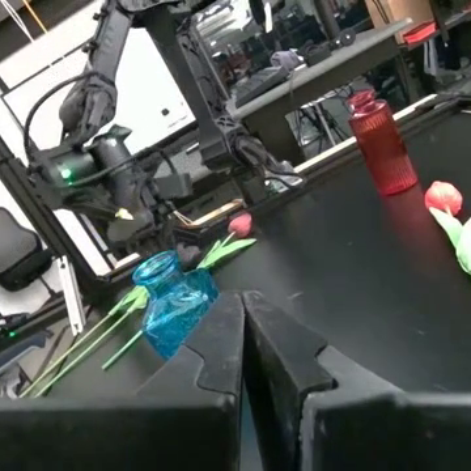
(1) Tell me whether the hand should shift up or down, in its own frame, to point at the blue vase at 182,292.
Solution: down
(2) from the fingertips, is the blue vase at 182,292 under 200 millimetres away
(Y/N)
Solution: N
